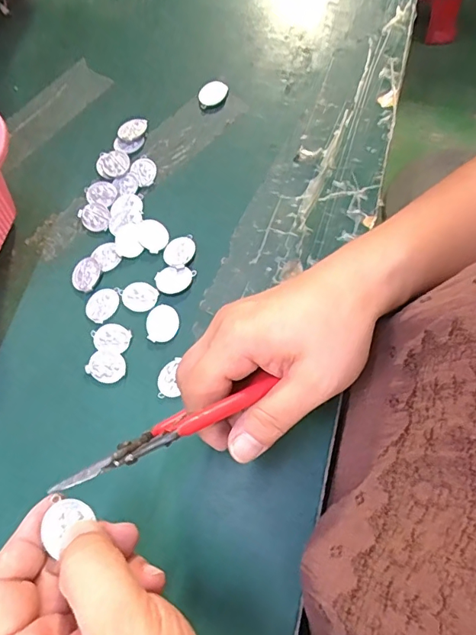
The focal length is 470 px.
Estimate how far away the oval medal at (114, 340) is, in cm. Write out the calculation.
Edges: (91, 336), (132, 336)
True size ≈ 2.7 cm
Size in pixels = 132 − 91 = 41 px
Depth = focal length × true size / size in pixels = 470 × 2.7 / 41 = 31.0 cm
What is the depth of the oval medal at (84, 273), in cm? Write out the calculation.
Edges: (94, 258), (75, 289)
True size ≈ 2.6 cm
Size in pixels = √((94 − 75)² + (289 − 258)²) = 36 px
Depth = focal length × true size / size in pixels = 470 × 2.6 / 36 = 33.9 cm
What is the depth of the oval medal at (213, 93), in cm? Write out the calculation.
Edges: (197, 95), (227, 95)
True size ≈ 2.4 cm
Size in pixels = 227 − 197 = 30 px
Depth = focal length × true size / size in pixels = 470 × 2.4 / 30 = 37.6 cm
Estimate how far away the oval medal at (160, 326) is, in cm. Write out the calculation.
Edges: (162, 304), (162, 343)
True size ≈ 2.7 cm
Size in pixels = 343 − 304 = 39 px
Depth = focal length × true size / size in pixels = 470 × 2.7 / 39 = 32.5 cm
